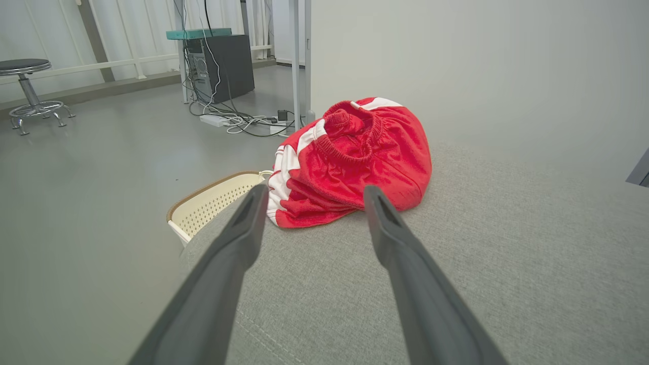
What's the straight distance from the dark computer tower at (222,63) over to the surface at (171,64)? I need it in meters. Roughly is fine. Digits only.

1.2

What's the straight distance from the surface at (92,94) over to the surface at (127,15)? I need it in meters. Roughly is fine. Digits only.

0.8

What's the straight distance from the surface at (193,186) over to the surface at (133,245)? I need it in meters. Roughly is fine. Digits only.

0.3

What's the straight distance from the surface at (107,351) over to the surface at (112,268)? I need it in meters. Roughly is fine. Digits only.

0.3

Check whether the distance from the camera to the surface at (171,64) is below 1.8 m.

No.

